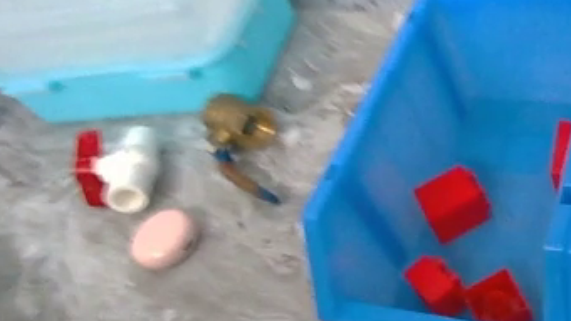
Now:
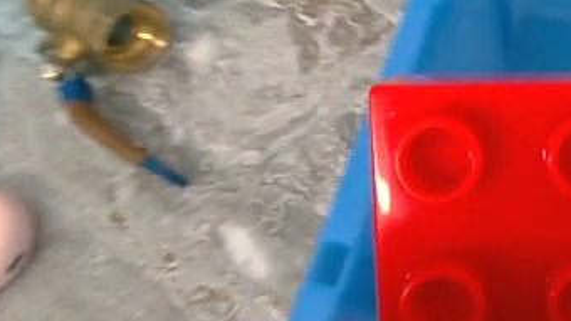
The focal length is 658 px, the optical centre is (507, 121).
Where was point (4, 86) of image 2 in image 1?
[186, 164]
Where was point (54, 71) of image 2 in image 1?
[213, 149]
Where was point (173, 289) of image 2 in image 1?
[269, 257]
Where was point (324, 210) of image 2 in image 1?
hidden
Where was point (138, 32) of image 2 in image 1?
[259, 126]
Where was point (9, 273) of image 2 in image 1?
[184, 251]
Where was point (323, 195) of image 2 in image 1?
hidden
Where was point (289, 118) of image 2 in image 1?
hidden
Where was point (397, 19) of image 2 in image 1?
hidden
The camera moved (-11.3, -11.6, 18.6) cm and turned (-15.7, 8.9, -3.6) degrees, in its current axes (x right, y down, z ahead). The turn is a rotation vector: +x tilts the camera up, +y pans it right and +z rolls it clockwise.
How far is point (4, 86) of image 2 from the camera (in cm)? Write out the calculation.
Same point in image 1: (186, 164)
Lens distortion: too large to triangulate
Estimated depth ≈ 33.2 cm
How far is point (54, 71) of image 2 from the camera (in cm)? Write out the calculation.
Same point in image 1: (213, 149)
Lens distortion: too large to triangulate
Estimated depth ≈ 31.0 cm
